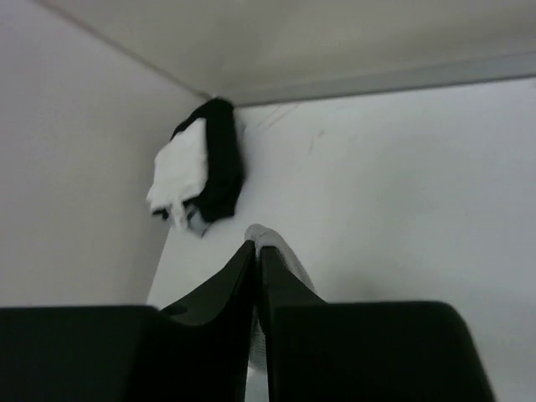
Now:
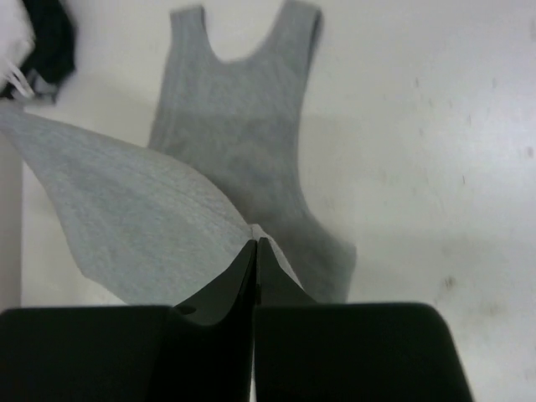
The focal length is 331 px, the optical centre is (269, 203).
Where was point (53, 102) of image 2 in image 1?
[201, 236]
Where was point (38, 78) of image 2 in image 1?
[196, 214]
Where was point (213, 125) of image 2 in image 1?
out of view
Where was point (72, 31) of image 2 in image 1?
[241, 178]
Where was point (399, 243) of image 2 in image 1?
out of view
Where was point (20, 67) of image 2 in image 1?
[183, 202]
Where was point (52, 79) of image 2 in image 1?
[209, 220]
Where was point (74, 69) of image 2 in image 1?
[232, 215]
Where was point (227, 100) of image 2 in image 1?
hidden
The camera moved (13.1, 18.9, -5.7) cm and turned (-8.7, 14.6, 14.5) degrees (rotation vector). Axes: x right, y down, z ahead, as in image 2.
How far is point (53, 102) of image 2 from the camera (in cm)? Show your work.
Match in image 1: (201, 236)
Lens distortion: small
Without the rotation = (201, 236) rotated by (8.7, -14.6, -14.5) degrees = (113, 215)
Shift in y = 215 − 102 = 113 px
Pixels from centre = 215 − 203 = 12 px
Depth = (focal length × move down − pixels from centre × move ahead) ÷ shift = (331 × 18.9 − 12 × (-5.7)) ÷ 113 = (6255.9 − (-68.4)) ÷ 113 = 6324.3 ÷ 113 = 56.0 cm
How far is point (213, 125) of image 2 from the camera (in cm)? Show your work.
Match in image 1: out of view, so can't triangulate
Depth ≈ 37.1 cm
